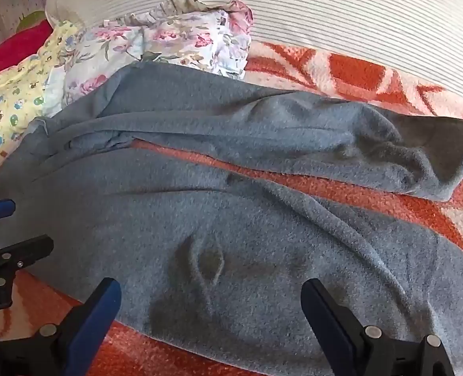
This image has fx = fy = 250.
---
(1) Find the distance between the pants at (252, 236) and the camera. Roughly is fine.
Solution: 22cm
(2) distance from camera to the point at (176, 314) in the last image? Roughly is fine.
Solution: 18cm
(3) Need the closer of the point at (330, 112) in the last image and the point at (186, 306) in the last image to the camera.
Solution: the point at (186, 306) in the last image
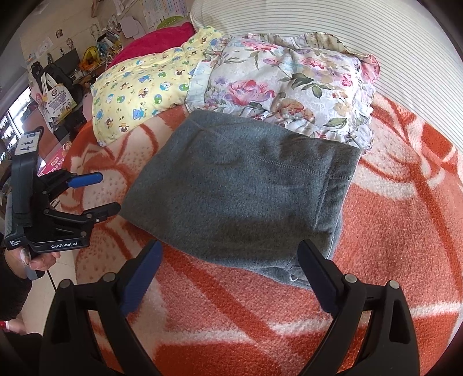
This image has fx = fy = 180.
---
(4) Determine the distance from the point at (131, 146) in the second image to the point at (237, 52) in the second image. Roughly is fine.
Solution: 37cm
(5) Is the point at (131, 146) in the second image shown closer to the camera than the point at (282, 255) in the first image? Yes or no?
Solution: no
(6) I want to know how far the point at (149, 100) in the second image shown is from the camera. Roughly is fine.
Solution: 39cm
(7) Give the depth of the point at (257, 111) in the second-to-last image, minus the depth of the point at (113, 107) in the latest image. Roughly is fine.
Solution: -7cm
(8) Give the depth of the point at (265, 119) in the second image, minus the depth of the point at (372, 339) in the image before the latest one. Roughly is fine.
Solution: 28cm
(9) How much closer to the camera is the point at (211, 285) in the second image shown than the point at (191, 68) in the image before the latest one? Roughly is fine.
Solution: 17cm
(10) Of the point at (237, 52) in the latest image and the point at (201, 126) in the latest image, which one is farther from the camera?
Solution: the point at (237, 52) in the latest image
